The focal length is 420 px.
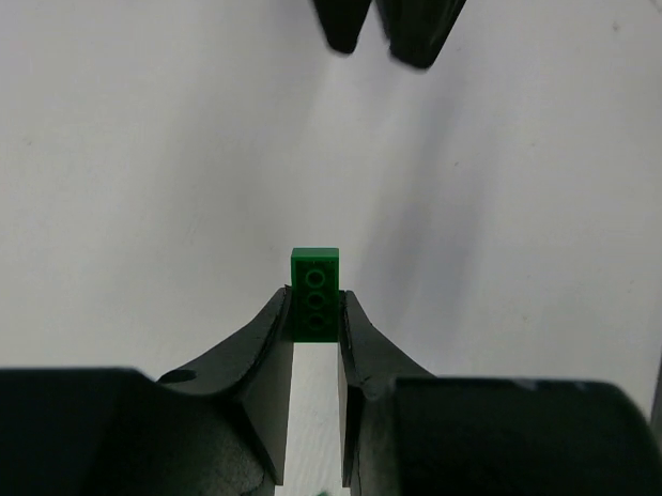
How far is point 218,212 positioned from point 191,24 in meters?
0.176

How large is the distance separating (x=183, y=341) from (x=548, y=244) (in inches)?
11.92

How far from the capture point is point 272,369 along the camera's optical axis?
8.0 cm

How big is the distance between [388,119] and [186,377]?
32.0 cm

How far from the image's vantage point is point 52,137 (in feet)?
1.169

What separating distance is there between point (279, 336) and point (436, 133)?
0.972 feet

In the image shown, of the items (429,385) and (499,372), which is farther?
(499,372)

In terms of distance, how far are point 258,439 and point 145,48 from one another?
0.398 metres

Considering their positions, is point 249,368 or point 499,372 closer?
point 249,368

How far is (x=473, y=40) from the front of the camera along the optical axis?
0.367 metres

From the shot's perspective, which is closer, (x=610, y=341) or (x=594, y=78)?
(x=610, y=341)

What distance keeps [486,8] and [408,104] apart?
119 mm

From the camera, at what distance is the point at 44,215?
0.346m

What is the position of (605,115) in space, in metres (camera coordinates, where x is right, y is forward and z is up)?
(0.236, 0.354, 0.113)

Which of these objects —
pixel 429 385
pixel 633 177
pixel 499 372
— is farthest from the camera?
pixel 633 177

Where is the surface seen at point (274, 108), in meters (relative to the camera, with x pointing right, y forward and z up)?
(-0.048, 0.358, 0.119)

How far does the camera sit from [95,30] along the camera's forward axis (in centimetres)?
37.1

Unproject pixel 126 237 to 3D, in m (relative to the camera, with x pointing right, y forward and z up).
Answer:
(-0.167, 0.342, 0.008)

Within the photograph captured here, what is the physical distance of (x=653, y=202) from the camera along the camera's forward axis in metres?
0.342

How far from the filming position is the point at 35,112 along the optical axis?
36.0 cm

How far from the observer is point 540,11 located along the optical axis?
37.0 centimetres

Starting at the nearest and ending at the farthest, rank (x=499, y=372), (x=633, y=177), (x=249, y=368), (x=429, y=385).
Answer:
1. (x=429, y=385)
2. (x=249, y=368)
3. (x=499, y=372)
4. (x=633, y=177)

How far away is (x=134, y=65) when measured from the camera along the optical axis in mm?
366
